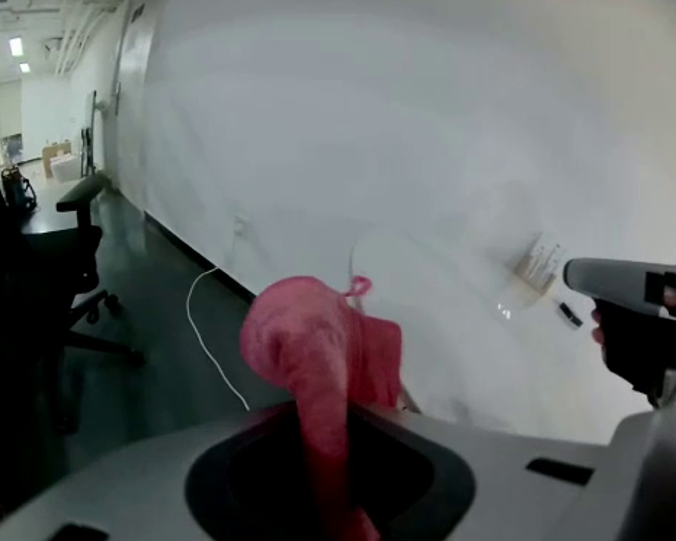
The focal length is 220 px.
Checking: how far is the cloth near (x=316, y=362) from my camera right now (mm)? 87 millimetres
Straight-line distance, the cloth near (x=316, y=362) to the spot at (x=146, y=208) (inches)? 80.8 inches
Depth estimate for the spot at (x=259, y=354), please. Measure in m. 0.095 metres
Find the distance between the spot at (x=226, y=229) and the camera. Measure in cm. 99.0 centimetres
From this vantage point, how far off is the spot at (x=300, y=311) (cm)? 10.0 centimetres
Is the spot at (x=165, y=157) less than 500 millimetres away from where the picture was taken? no
